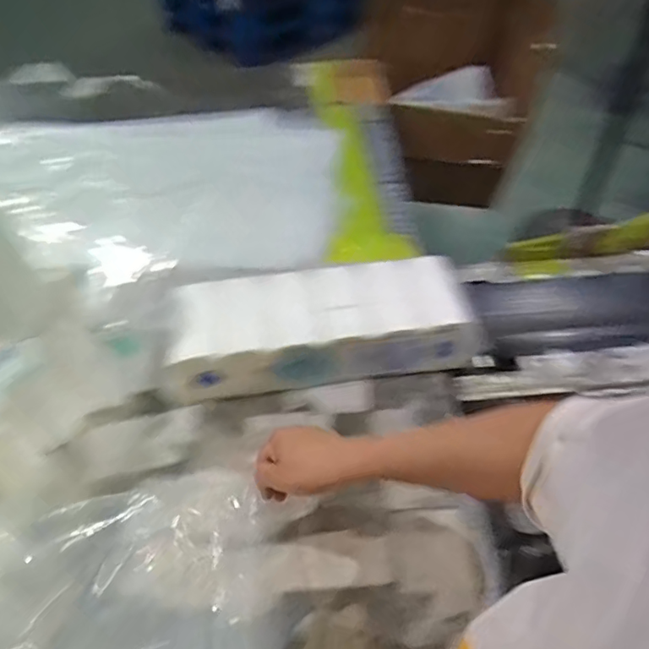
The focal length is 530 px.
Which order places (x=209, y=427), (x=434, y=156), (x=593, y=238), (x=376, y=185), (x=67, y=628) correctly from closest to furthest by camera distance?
(x=67, y=628) < (x=209, y=427) < (x=593, y=238) < (x=376, y=185) < (x=434, y=156)

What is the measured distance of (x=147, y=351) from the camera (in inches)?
30.08

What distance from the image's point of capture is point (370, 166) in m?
1.026

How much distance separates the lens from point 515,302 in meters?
0.795

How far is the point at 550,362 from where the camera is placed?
72.0 cm

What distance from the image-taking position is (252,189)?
40.13 inches

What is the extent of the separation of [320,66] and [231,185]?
541mm

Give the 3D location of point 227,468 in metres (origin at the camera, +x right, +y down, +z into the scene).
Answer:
(-0.115, 0.171, 0.625)

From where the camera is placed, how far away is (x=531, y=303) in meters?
0.791

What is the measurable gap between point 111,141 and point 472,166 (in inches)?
36.74

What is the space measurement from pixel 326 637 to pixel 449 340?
0.363m

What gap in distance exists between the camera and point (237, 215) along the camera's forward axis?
1.028 meters

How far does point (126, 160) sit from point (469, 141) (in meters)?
0.842

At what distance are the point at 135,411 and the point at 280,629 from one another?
35.5 centimetres

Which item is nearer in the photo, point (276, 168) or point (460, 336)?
point (460, 336)

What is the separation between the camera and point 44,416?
0.622 metres

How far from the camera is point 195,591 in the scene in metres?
0.516

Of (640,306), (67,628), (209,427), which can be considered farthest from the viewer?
(640,306)

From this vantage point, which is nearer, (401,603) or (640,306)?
(401,603)

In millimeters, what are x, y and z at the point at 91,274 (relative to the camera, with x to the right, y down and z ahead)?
(-365, -79, 824)

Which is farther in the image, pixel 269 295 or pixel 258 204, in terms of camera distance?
pixel 258 204

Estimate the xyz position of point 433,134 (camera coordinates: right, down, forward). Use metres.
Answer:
(0.284, -0.496, 1.376)

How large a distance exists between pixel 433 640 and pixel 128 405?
47.2 cm
